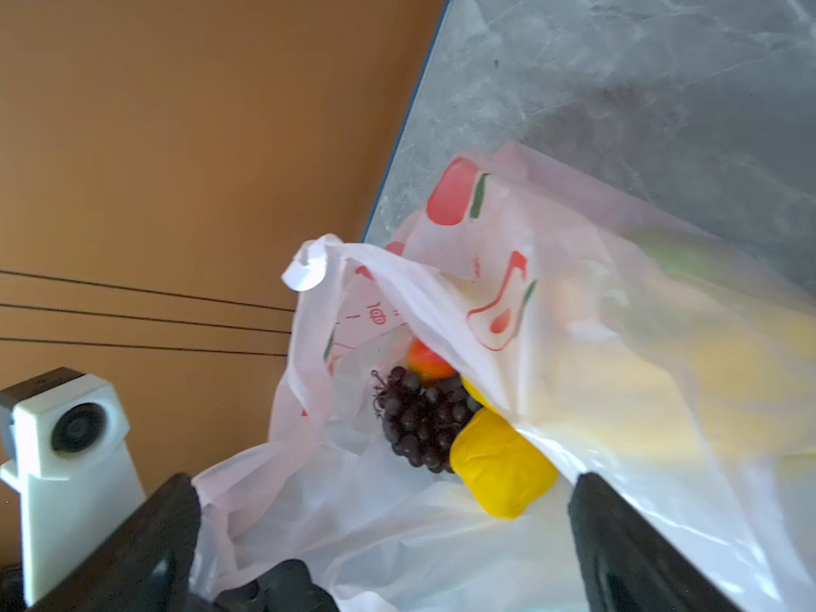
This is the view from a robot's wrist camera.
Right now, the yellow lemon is 25.1 cm from the gripper tips.
